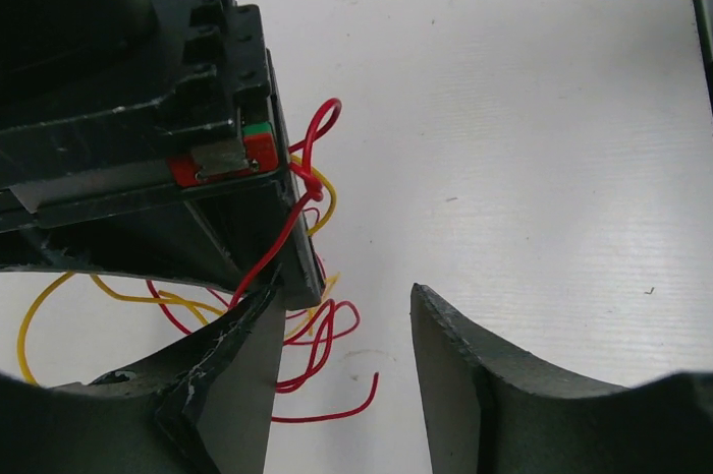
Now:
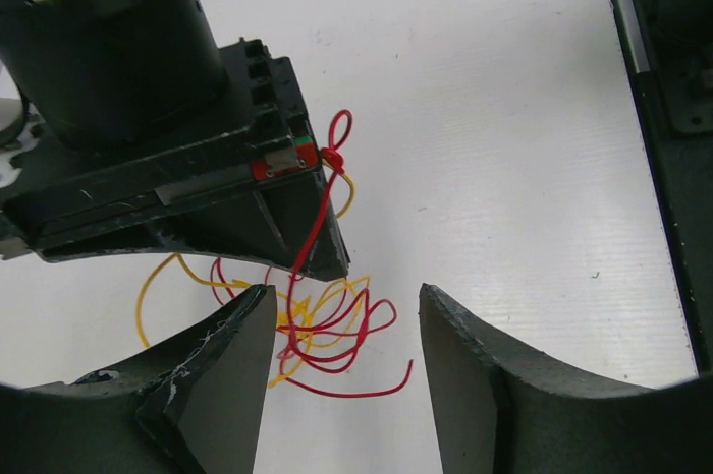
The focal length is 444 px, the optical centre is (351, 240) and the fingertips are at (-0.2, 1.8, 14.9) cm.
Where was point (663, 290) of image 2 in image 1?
out of view
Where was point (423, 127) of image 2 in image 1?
[457, 106]
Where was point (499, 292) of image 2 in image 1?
[535, 301]
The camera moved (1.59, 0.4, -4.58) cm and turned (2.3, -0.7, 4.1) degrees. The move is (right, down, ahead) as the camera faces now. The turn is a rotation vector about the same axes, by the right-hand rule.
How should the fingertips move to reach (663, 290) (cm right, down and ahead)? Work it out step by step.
Same point in image 1: out of view, so can't triangulate
Depth ~ 29.7 cm
Right of the camera ~ 21.2 cm
Down from the camera ~ 3.4 cm
From the fingertips = (right, down, depth) - fingertips = (21.2, 3.4, 29.7) - (-0.2, 1.8, 14.9) = (21.4, 1.6, 14.8) cm
Between the fingers? no
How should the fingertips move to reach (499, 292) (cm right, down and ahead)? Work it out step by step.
Same point in image 1: (535, 301)
Lens distortion: small
Without the rotation = (535, 301) rotated by (-2.3, 0.7, -4.1) degrees = (547, 306)
Parallax in x = 547 - 499 = 48 px
Pixels from centre = 547 - 351 = 196 px
Depth = (focal length * move right - pixels from centre * move ahead) / parallax = (444 * 1.59 - 196 * (-4.58)) / 48 = (705.96 - (-897.68)) / 48 = 1603.64 / 48 = 33.4 cm
Right of the camera = (x - centre x) * depth / focal length = (499 - 351) * 33.4 / 444 = 11.1 cm
Down from the camera = (y - centre y) * depth / focal length = (292 - 240) * 33.4 / 444 = 3.9 cm
From the fingertips = (right, down, depth) - fingertips = (11.1, 3.9, 33.4) - (-0.2, 1.8, 14.9) = (11.3, 2.1, 18.5) cm
Between the fingers? no
